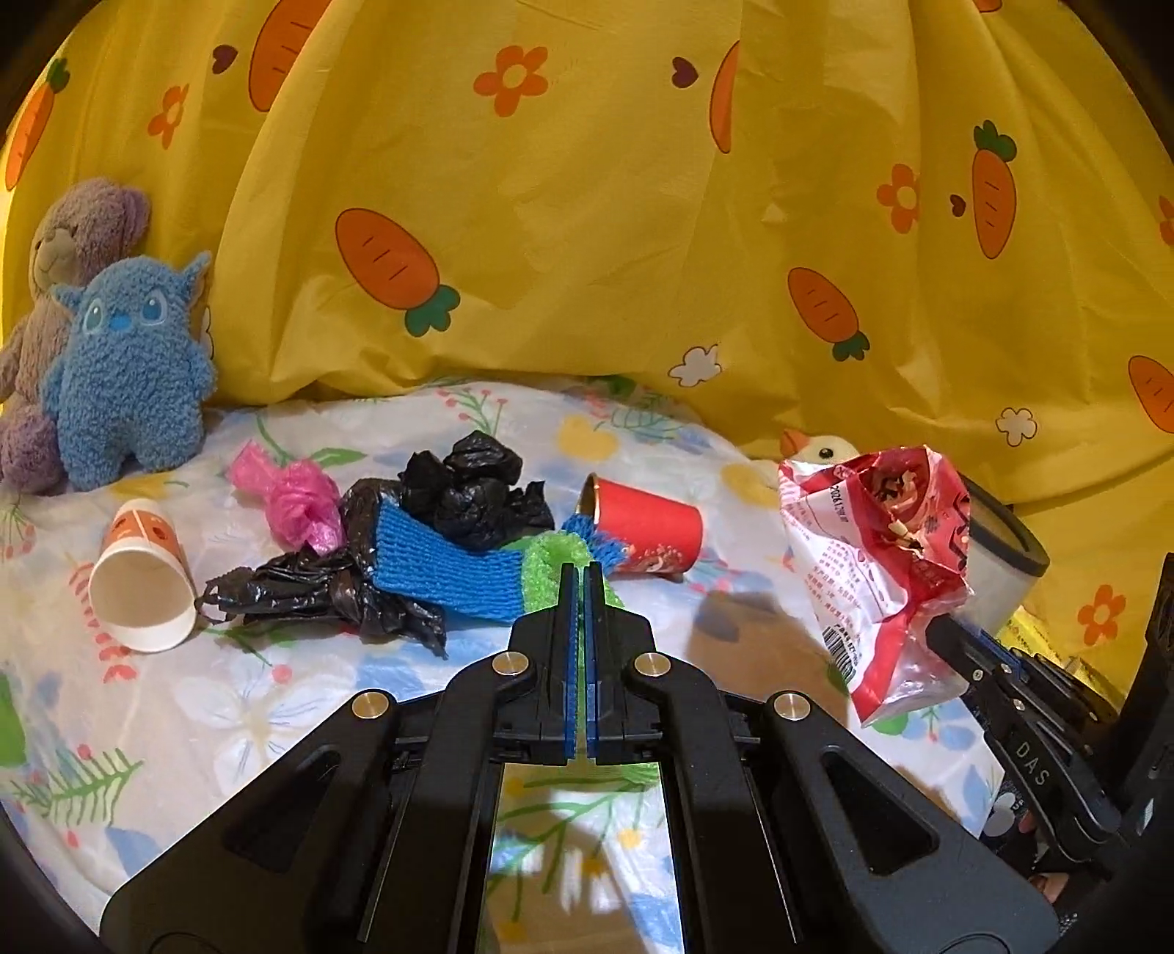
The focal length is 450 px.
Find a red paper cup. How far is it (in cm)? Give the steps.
Pixel: (658, 531)
Edge pixels: (624, 572), (649, 493)
Span in pixels = sqrt((649 - 624)^2 + (572 - 493)^2) = 83 px
Actual span ≈ 5.8 cm
Distance from the camera = focal length * actual span / span in pixels = 450 * 5.8 / 83 = 31.4 cm
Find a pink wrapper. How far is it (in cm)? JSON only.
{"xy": [299, 494], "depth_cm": 24.1}
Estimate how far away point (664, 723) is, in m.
0.067
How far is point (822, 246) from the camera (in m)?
0.482
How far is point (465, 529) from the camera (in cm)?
27.6
